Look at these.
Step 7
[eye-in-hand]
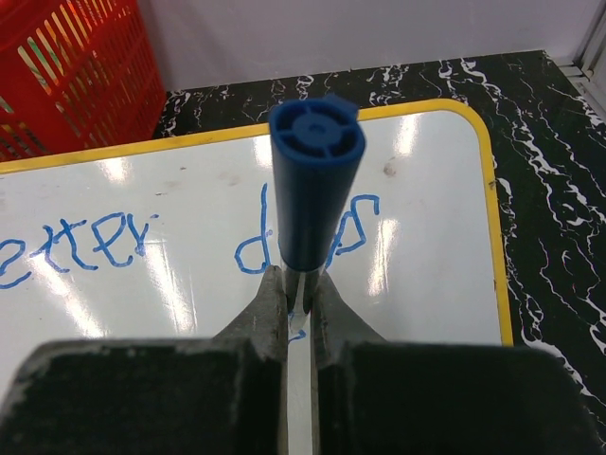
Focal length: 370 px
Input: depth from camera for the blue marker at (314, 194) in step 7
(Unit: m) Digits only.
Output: 0.057
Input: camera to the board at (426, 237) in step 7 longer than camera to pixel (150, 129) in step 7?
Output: Nope.
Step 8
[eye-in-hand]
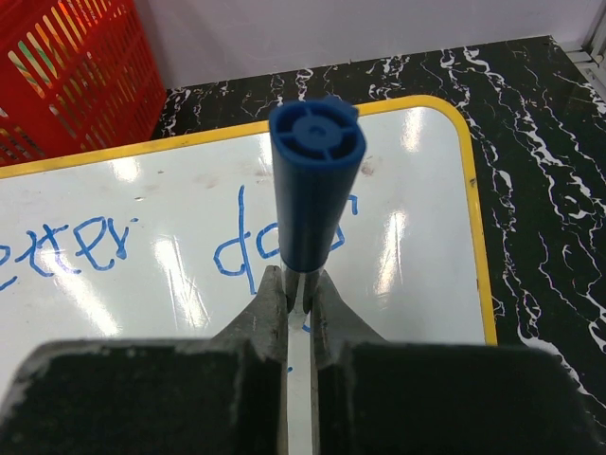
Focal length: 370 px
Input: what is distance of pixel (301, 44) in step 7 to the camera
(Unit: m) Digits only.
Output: 0.569
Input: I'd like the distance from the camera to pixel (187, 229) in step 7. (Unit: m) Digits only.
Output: 0.196
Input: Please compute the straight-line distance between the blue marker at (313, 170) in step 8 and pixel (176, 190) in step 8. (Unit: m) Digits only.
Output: 0.161
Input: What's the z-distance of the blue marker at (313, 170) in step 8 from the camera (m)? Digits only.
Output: 0.051
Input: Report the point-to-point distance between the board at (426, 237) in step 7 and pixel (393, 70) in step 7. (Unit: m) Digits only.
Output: 0.470
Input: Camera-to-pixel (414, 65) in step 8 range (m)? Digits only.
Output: 0.561
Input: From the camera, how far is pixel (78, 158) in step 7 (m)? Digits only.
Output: 0.192
